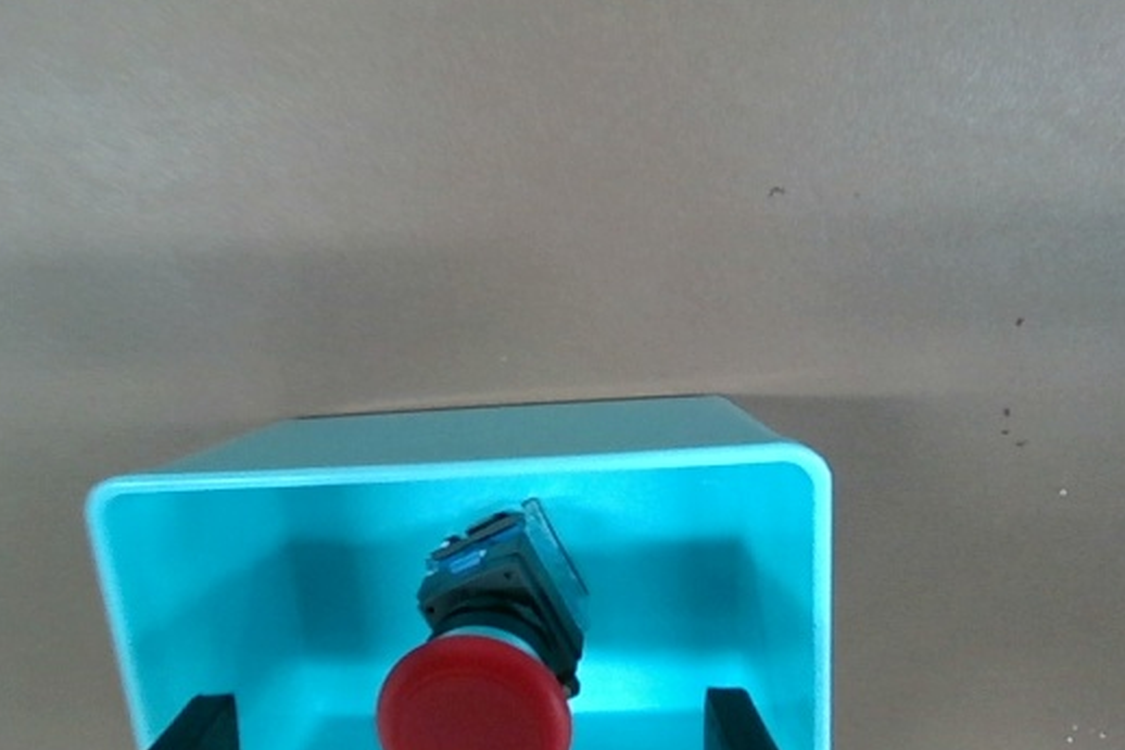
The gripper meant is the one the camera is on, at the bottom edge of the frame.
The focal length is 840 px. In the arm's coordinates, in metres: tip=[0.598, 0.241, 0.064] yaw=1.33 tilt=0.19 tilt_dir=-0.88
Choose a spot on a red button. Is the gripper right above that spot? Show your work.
Red button: pixel (474, 729)
Going straight down, the gripper lands at: (475, 714)
Error right in the picture ≈ 0.001 m
Error up in the picture ≈ 0.001 m
Picture right, in the arm's axes = (cos(yaw), sin(yaw)) = (cos(1.33), sin(1.33)) = (0.238, 0.971)
Picture up, in the arm's axes = (-sin(yaw), cos(yaw)) = (-0.971, 0.238)
Move = error right × picture right + error up × picture up = 0.001 × (0.238, 0.971) + 0.001 × (-0.971, 0.238) = (-0.001, 0.001) m
New position = tip + move = (0.598, 0.241) + (-0.001, 0.001) = (0.597, 0.242) m
Distance to move = √((-0.001)² + 0.001²) = 0.001 m
Lined up (within 0.02 m)? 0.001 < 0.02, so yes
